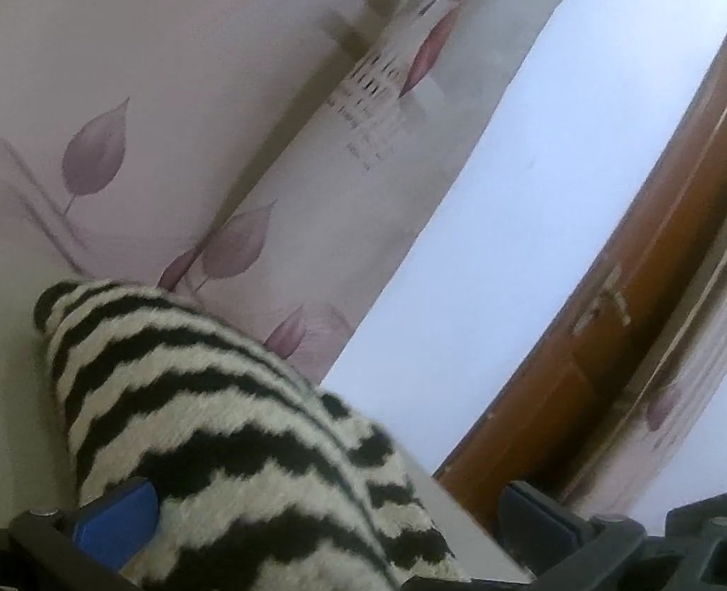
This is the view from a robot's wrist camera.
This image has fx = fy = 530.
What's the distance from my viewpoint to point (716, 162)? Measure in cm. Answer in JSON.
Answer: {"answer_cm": 116.4}
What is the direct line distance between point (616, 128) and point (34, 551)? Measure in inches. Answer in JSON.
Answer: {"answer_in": 38.2}
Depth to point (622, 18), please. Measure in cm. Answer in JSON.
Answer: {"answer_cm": 72.2}
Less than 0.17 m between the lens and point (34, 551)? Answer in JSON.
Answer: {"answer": true}
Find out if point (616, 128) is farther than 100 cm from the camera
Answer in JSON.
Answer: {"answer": false}
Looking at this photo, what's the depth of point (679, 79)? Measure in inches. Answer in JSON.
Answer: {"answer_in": 35.1}
